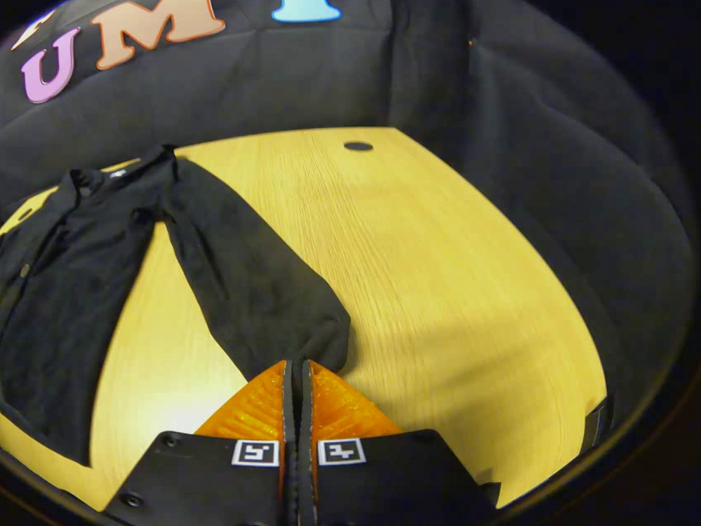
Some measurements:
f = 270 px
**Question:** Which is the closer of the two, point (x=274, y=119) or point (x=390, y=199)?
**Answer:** point (x=390, y=199)

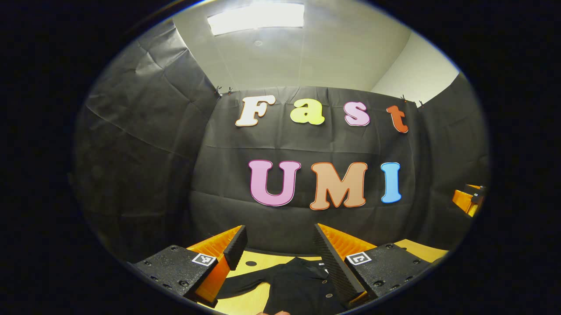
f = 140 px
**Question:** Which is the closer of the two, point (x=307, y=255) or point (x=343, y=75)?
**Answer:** point (x=307, y=255)

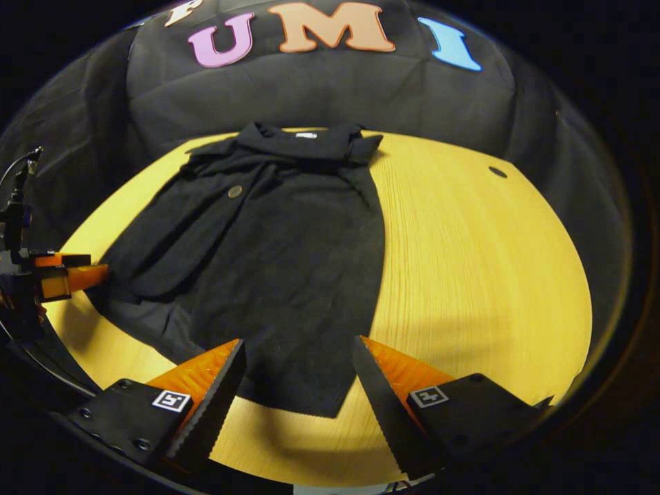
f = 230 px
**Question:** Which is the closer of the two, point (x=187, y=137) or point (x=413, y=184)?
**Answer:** point (x=413, y=184)

